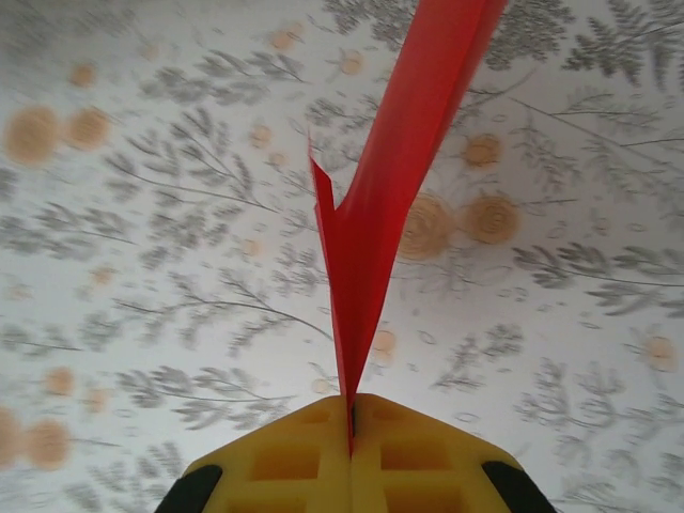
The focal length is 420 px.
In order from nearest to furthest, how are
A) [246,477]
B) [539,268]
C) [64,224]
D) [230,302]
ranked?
[246,477]
[539,268]
[230,302]
[64,224]

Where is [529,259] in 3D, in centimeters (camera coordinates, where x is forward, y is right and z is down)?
(22.2, 9.8, 0.2)

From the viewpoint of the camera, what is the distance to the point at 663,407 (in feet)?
0.674

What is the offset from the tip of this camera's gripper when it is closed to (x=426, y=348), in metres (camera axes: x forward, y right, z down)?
(0.132, 0.043, 0.014)

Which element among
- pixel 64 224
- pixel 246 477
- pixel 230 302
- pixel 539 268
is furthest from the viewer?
pixel 64 224

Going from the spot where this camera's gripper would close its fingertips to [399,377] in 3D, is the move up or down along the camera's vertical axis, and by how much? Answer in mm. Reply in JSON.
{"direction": "down", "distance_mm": 30}

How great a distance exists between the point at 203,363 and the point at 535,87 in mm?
246

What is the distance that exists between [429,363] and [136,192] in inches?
8.05

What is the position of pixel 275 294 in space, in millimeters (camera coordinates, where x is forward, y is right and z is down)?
(241, -40, 22)

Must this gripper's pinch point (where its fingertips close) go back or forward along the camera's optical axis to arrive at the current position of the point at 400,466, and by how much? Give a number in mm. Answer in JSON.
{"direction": "back", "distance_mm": 21}

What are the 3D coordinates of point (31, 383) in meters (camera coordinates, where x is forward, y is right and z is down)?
(0.257, -0.196, 0.079)

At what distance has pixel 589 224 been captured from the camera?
8.64 inches

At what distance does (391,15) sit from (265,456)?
255 millimetres

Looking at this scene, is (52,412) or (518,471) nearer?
(518,471)

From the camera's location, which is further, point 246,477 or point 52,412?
point 52,412

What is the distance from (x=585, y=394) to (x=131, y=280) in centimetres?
26.3

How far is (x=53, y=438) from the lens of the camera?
0.252 m

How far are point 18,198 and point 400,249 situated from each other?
25.2 cm

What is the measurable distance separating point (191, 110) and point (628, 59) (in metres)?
0.254

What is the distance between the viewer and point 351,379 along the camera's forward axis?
88 millimetres

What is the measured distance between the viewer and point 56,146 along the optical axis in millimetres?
272

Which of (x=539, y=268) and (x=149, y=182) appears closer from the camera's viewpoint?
(x=539, y=268)

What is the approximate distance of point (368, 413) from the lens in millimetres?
80

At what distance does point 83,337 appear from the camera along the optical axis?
255mm

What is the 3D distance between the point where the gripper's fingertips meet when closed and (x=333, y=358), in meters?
0.141

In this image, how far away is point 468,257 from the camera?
0.744 feet

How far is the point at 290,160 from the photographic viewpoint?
247mm
